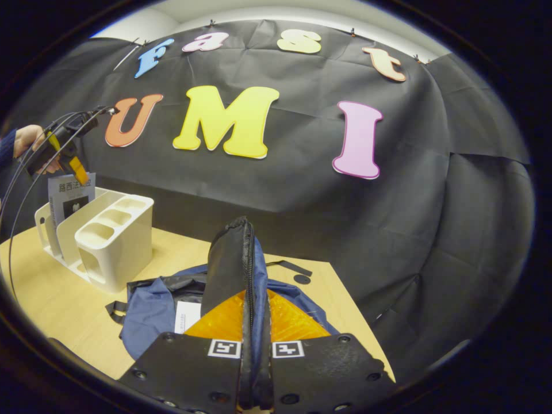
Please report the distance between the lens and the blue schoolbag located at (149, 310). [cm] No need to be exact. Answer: roughly 23 centimetres
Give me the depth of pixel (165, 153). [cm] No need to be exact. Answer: roughly 62 centimetres
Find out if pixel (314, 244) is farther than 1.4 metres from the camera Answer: no
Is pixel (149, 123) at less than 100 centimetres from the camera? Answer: yes
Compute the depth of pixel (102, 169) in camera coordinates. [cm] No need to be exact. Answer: roughly 57 centimetres
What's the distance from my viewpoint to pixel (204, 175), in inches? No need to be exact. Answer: roughly 24 inches
